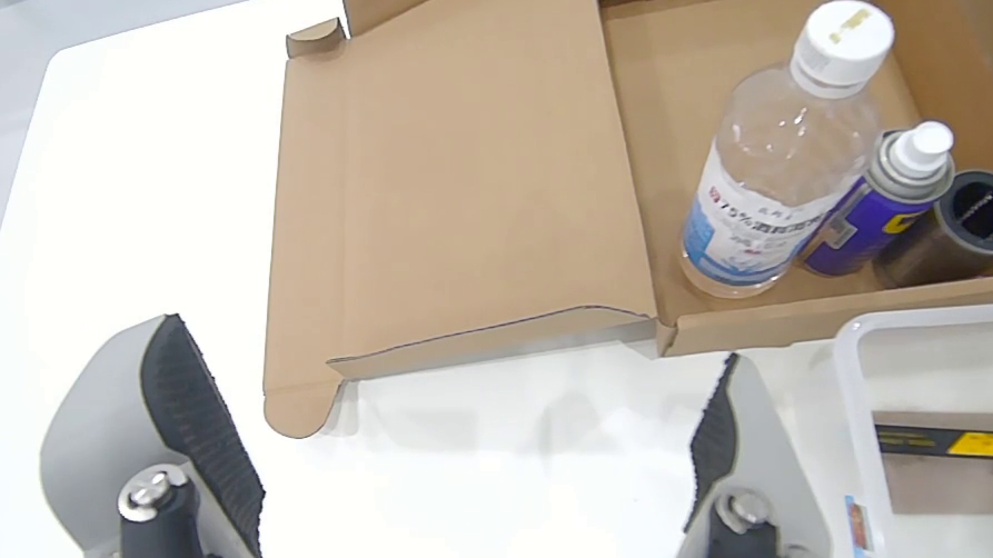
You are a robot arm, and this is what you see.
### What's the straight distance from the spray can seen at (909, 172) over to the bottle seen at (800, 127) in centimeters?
8.3 centimeters.

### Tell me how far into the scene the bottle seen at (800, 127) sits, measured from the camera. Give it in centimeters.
21.2 centimeters.

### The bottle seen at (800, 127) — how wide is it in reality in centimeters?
6.3 centimeters.

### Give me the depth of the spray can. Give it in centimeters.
24.6 centimeters.

